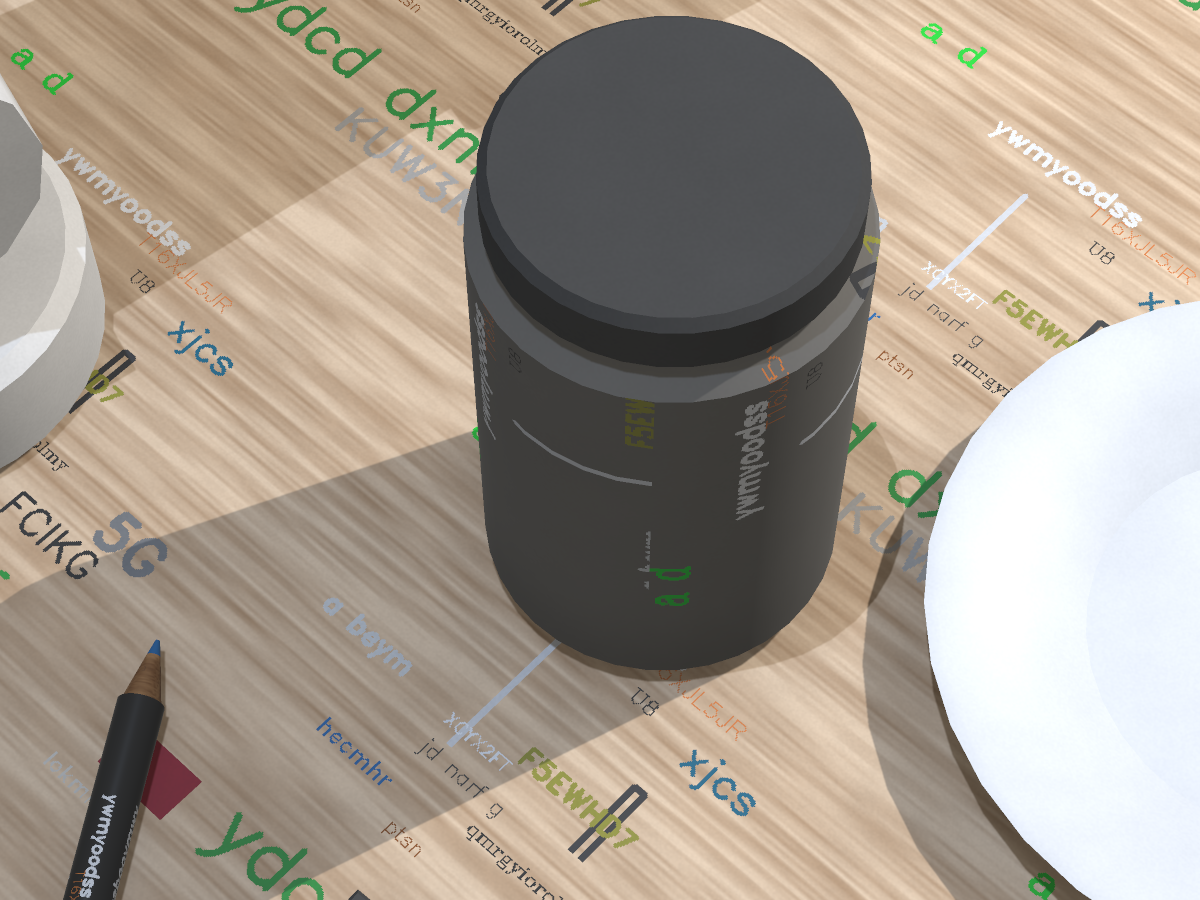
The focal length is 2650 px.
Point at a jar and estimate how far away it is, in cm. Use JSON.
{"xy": [667, 335], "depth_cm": 47.0}
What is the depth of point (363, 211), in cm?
64.9
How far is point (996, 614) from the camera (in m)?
0.58
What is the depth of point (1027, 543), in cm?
58.8
